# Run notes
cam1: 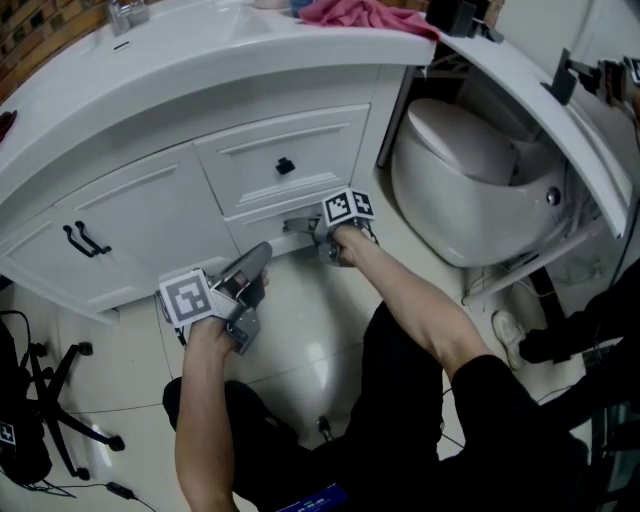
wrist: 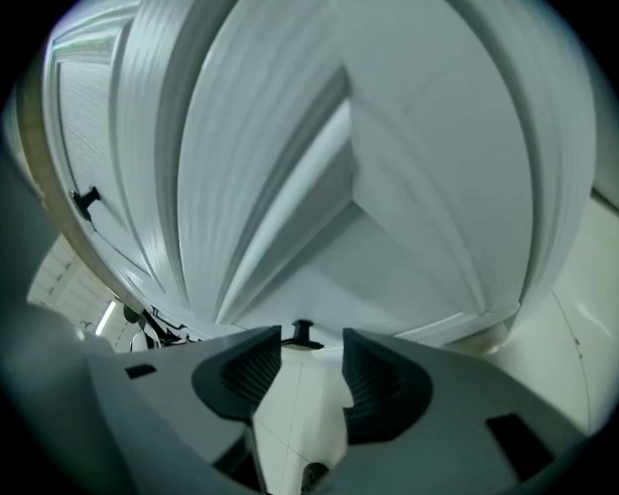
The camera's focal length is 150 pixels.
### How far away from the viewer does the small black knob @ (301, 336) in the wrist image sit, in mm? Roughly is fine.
115

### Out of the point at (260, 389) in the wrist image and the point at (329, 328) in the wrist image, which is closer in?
point at (260, 389) in the wrist image

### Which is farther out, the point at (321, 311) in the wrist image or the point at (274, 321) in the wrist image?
point at (274, 321) in the wrist image

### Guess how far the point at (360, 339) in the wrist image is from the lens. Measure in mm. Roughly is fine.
75

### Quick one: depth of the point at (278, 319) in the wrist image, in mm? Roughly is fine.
131

